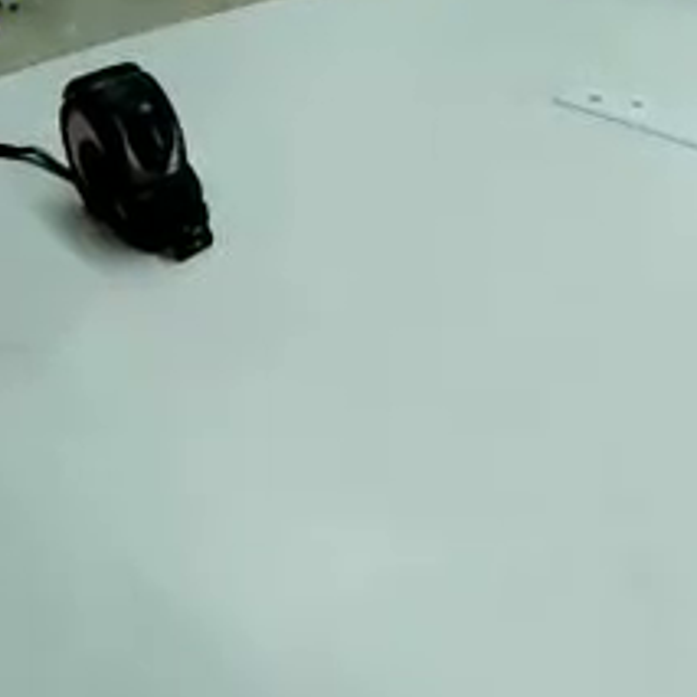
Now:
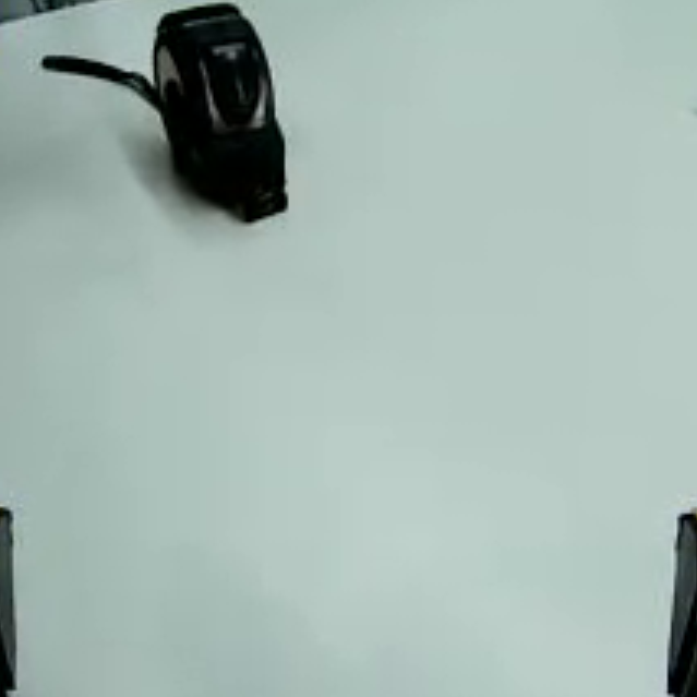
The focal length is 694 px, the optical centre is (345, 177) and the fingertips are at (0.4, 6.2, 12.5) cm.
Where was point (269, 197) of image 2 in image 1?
[197, 234]
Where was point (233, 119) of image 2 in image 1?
[153, 167]
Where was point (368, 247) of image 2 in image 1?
[296, 265]
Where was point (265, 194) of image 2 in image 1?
[193, 231]
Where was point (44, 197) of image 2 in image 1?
out of view
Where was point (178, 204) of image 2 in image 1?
[104, 257]
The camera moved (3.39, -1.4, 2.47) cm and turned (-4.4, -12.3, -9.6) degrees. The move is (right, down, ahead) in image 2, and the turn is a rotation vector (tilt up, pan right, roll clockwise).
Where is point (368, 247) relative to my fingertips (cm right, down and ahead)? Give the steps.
In image 1: (296, 265)
Lens distortion: small
Without the rotation = (296, 265) rotated by (4.4, 12.3, 9.6) degrees = (435, 215)
Parallax in x = 435 - 368 = 67 px
Pixels from centre = 435 - 345 = 90 px
Depth = (focal length * move right - pixels from centre * move ahead) / parallax = (694 * 3.39 - 90 * 2.47) / 67 = (2352.66 - 222.3) / 67 = 2130.36 / 67 = 31.8 cm
Right of the camera = (x - centre x) * depth / focal length = (368 - 345) * 31.8 / 694 = 1.1 cm
Down from the camera = (y - centre y) * depth / focal length = (247 - 177) * 31.8 / 694 = 3.2 cm
From the fingertips = (right, down, depth) - fingertips = (1.1, 3.2, 31.8) - (0.4, 6.2, 12.5) = (0.7, -3.0, 19.3) cm
Is that point where the fingertips would close? no
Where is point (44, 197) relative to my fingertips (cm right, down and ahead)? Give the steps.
In image 1: out of view, so can't triangulate
Estimated depth ~ 33.6 cm
Right of the camera ~ -15.6 cm
Down from the camera ~ 1.1 cm
From the fingertips = (right, down, depth) - fingertips = (-15.6, 1.1, 33.6) - (0.4, 6.2, 12.5) = (-16.0, -5.1, 21.1) cm
Is that point where the fingertips would close? no
